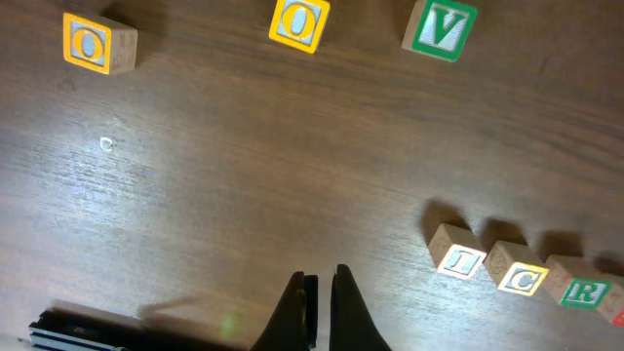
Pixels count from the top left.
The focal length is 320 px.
Work out how far point [158, 287] is from the camera's viewpoint. Reply in plain English. The depth is 32.8 centimeters.
Work out how far point [267, 232] is from the camera's viewpoint. Reply in plain English. The depth is 29.0 centimeters.
Work out how far point [577, 57] is from the camera's viewpoint. Reply in plain English. The depth is 21.4 centimeters.
Work out how far point [102, 147] is from the camera's viewpoint. Reply in plain English. The depth is 26.6 centimeters.
Work out how far point [509, 299] is from the camera's viewpoint. Reply in plain English. The depth is 30.1 centimeters.
Work out how far point [595, 268] is from the camera's viewpoint. Reply in plain English. The depth is 27.9 centimeters.
